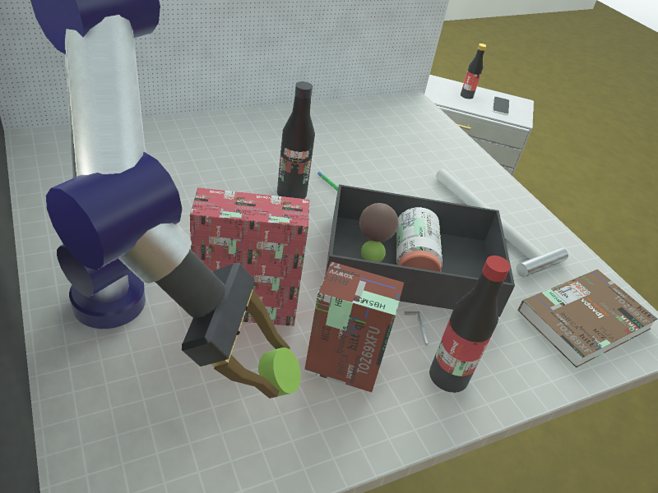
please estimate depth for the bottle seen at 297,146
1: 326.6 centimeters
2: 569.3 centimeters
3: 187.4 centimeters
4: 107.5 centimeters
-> 4
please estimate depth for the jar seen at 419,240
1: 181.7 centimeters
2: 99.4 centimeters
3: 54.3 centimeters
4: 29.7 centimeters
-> 2
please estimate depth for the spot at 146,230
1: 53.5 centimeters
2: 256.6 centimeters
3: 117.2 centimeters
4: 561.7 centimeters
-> 1
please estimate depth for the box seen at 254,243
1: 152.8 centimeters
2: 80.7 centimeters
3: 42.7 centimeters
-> 2
